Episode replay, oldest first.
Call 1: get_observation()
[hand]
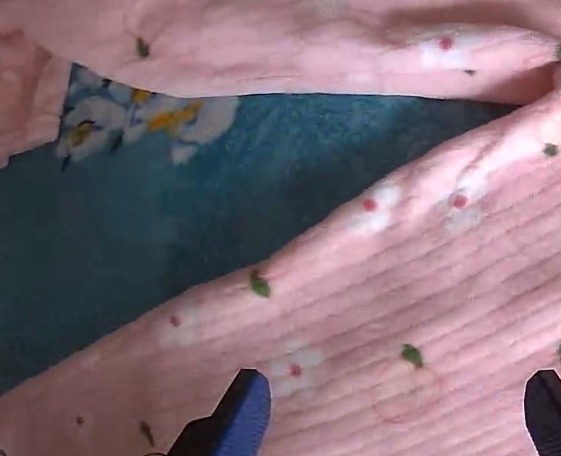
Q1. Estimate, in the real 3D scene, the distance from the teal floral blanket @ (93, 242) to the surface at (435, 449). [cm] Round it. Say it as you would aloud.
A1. twenty-eight centimetres

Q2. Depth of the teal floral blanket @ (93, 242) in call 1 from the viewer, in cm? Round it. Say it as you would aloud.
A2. thirty-two centimetres

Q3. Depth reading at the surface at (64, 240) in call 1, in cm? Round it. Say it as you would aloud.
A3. thirty-two centimetres

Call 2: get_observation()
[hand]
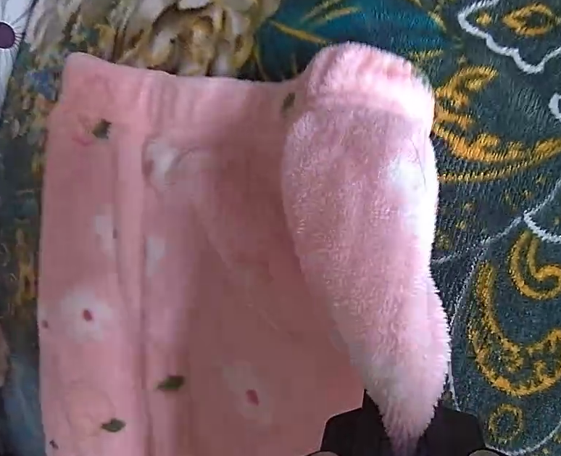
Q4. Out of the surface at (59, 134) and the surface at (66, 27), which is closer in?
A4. the surface at (59, 134)

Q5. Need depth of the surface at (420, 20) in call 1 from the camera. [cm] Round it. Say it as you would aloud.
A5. twenty-four centimetres

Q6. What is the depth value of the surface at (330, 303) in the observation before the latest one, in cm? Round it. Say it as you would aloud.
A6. twenty-six centimetres

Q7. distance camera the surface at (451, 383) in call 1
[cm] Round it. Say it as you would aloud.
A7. twenty-four centimetres

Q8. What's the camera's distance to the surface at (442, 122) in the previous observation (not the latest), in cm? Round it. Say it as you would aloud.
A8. twenty-six centimetres

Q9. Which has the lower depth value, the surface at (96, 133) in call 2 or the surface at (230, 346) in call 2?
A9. the surface at (230, 346) in call 2

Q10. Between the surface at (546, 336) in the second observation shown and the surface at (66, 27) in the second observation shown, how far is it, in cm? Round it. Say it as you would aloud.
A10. forty-eight centimetres

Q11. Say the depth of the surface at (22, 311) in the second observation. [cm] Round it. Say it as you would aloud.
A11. forty-two centimetres

